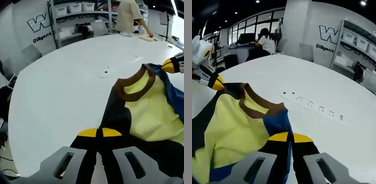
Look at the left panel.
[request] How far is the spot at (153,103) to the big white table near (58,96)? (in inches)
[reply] My estimate is 11 in.
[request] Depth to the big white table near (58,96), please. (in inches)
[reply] 9 in or so.
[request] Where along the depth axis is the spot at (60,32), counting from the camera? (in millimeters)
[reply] Estimated at 1398 mm.
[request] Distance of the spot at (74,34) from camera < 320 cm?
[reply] yes
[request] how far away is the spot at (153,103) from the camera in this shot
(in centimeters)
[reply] About 16 cm from the camera.
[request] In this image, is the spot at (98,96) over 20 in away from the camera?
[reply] no
